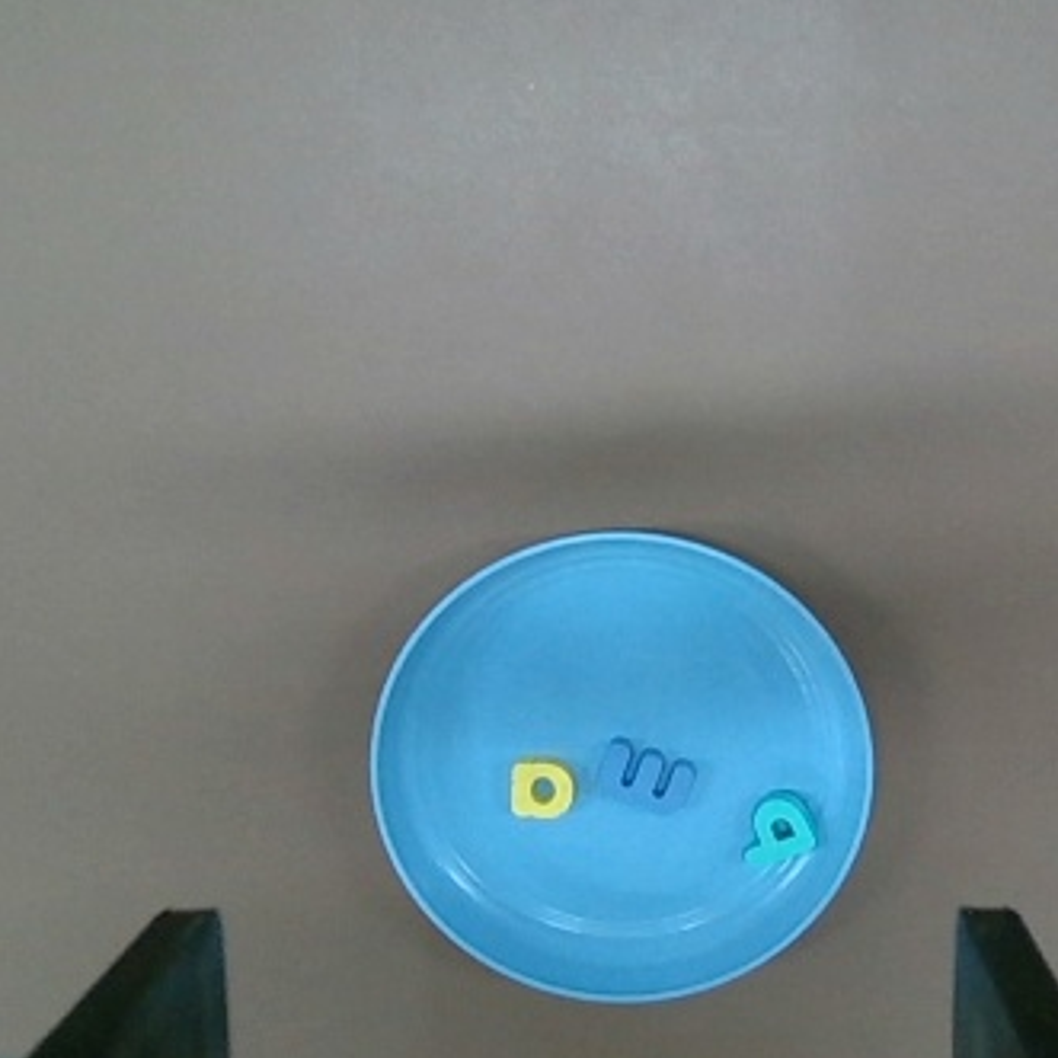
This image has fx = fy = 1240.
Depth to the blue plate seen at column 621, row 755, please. 50.7 centimeters.
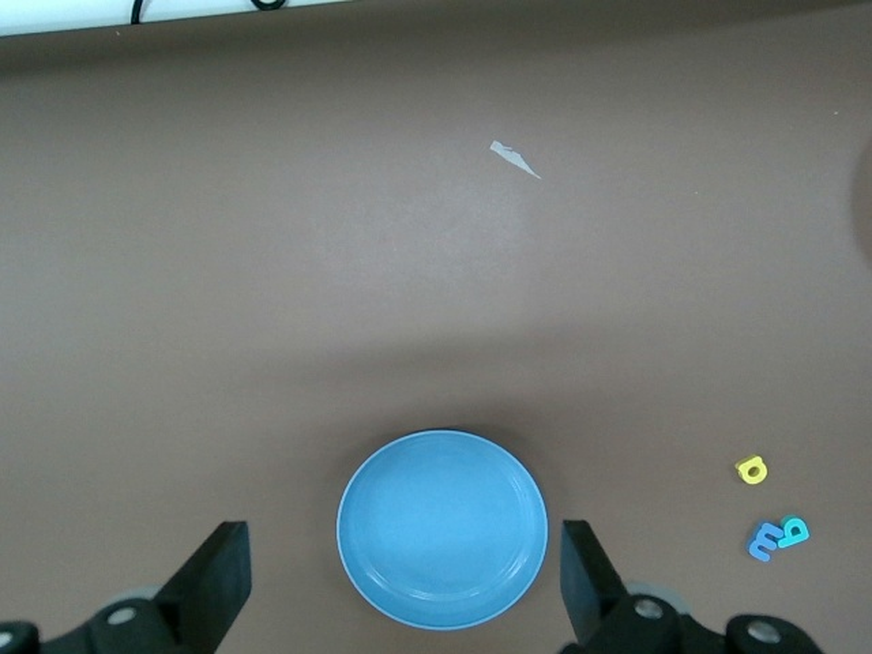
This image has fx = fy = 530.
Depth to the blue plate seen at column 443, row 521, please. 51.7 centimeters.
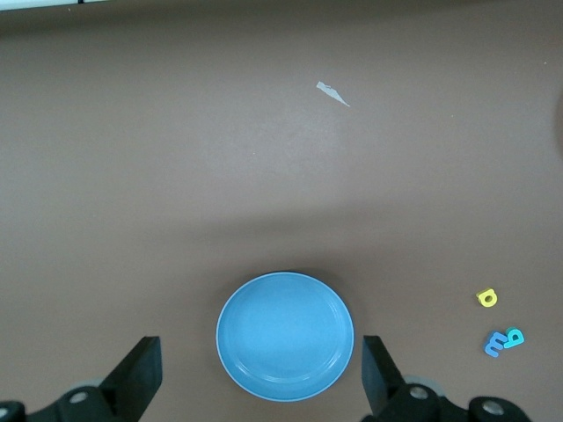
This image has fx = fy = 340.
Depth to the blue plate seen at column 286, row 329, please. 51.1 centimeters.
